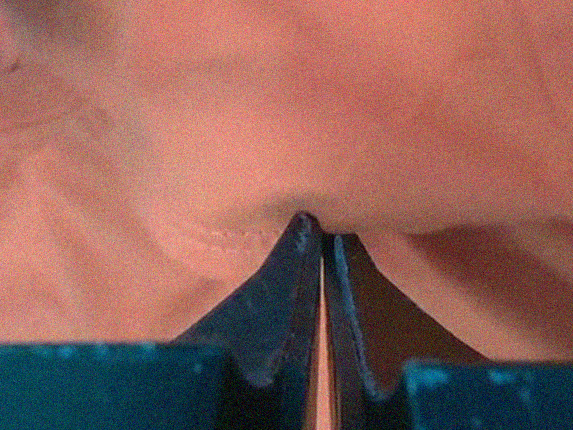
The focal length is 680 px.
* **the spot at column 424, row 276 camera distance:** 148 mm
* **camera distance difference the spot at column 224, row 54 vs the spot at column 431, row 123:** 23 mm
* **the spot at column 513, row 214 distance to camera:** 127 mm
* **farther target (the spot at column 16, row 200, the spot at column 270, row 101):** the spot at column 16, row 200
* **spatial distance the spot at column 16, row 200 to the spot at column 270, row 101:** 157 mm
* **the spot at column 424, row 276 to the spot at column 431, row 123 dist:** 36 mm
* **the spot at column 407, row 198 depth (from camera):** 135 mm
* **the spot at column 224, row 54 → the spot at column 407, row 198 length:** 54 mm
